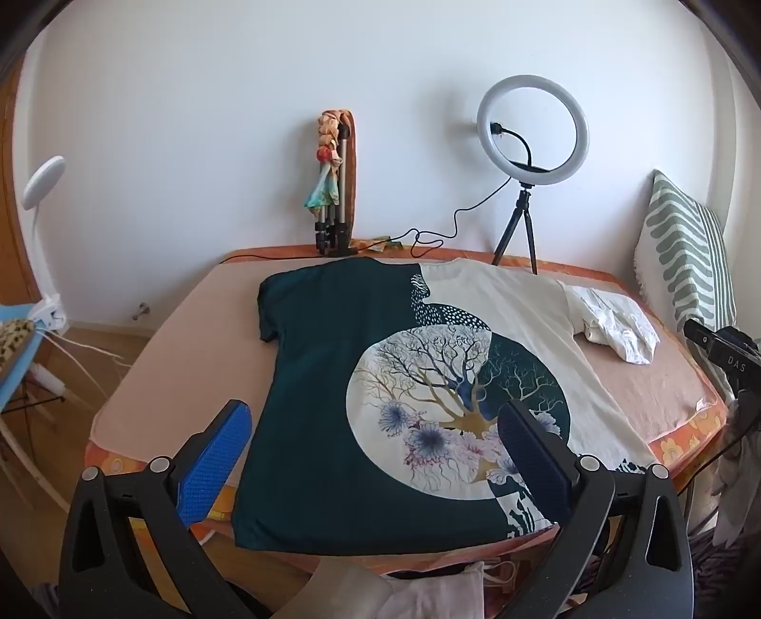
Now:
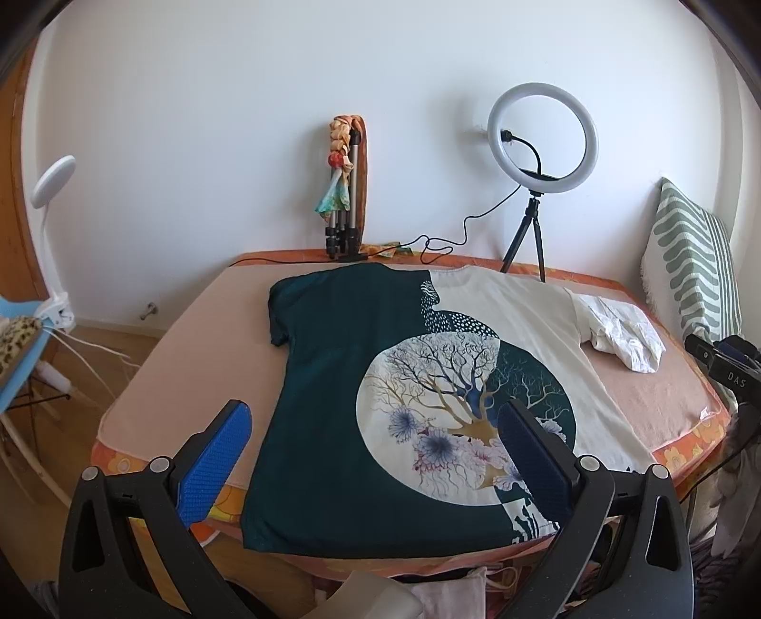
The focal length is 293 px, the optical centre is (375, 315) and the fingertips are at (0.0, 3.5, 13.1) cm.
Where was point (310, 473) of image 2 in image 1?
[301, 470]
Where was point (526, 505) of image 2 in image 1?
[521, 499]
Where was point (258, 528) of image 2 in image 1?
[249, 527]
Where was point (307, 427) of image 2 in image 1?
[297, 423]
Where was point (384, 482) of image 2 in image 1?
[375, 478]
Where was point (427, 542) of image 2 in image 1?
[420, 537]
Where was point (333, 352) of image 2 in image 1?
[323, 347]
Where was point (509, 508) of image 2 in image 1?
[503, 502]
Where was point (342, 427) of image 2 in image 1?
[332, 423]
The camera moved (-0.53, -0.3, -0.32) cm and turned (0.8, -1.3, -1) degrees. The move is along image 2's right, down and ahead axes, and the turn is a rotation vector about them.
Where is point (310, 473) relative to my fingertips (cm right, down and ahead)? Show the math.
Match in image 1: (301, 470)
Lens distortion: too large to triangulate
Depth ≈ 24.5 cm
Right of the camera ≈ -6.1 cm
Down from the camera ≈ 15.0 cm
From the fingertips = (right, down, depth) − fingertips = (-6.1, 15.0, 24.5) − (0.0, 3.5, 13.1) = (-6.1, 11.5, 11.4) cm
Would the fingertips close on that exact spot? no
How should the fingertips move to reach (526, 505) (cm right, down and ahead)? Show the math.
Match in image 1: (521, 499)
Lens distortion: too large to triangulate
Depth ≈ 21.1 cm
Right of the camera ≈ 14.7 cm
Down from the camera ≈ 18.5 cm
From the fingertips = (right, down, depth) − fingertips = (14.7, 18.5, 21.1) − (0.0, 3.5, 13.1) = (14.7, 15.0, 8.0) cm
Would the fingertips close on that exact spot? no
